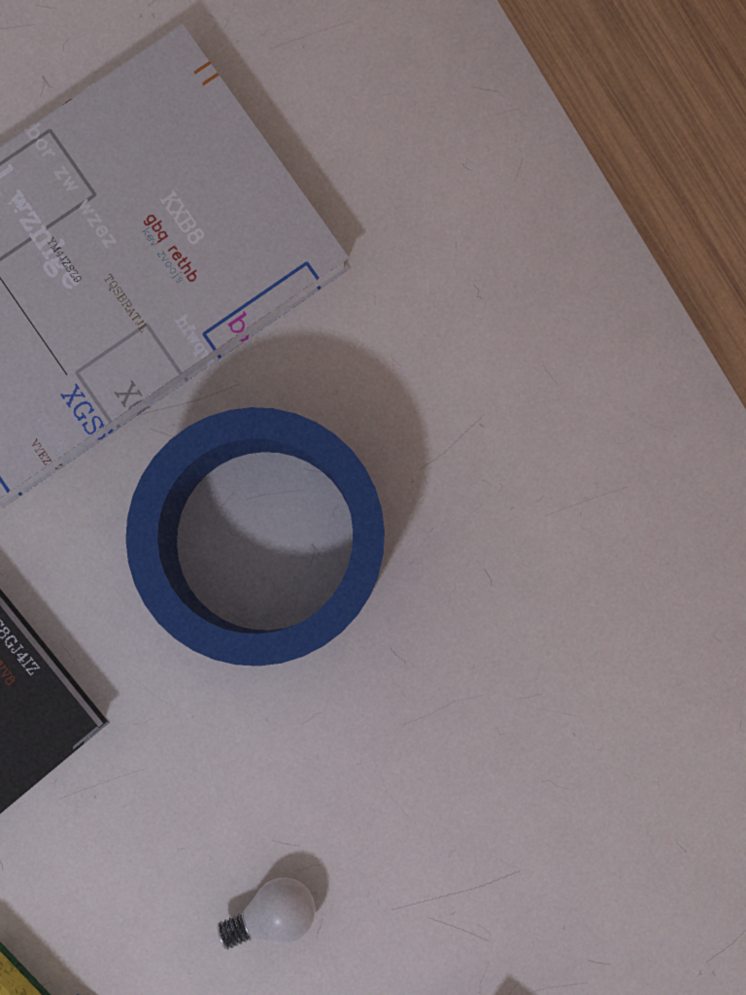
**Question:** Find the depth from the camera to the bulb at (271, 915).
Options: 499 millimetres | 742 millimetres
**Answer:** 499 millimetres

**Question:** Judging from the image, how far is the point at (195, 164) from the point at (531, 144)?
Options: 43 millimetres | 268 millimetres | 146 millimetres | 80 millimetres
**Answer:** 146 millimetres

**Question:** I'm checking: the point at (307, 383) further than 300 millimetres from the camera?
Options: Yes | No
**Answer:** Yes

